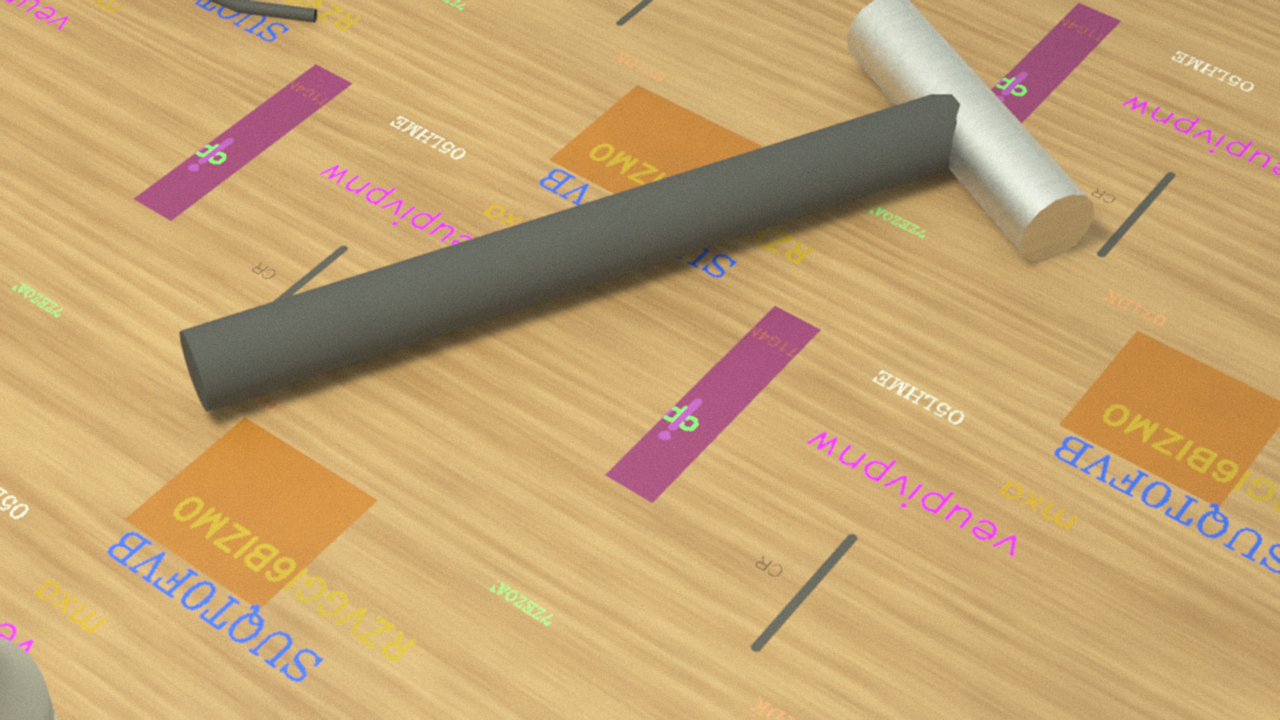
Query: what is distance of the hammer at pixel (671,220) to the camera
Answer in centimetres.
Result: ~67.3 cm
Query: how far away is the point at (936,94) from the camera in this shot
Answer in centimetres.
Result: ~71.2 cm
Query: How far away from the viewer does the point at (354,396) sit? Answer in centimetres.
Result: ~65.1 cm
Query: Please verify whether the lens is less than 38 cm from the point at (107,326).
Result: No
